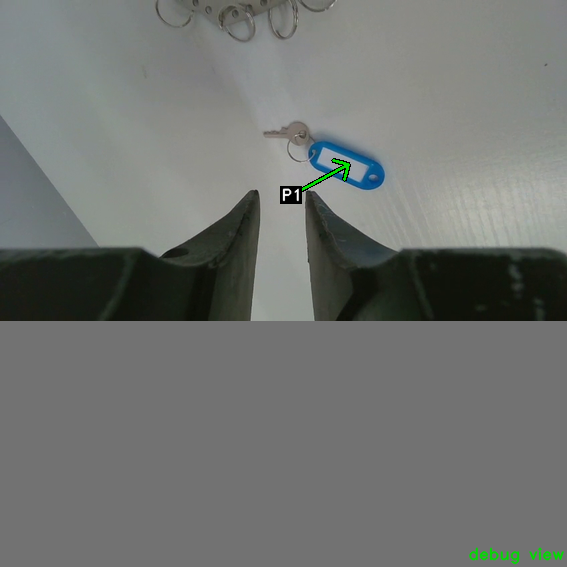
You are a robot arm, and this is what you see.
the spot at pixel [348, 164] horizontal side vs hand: right
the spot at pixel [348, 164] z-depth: 17.9 cm
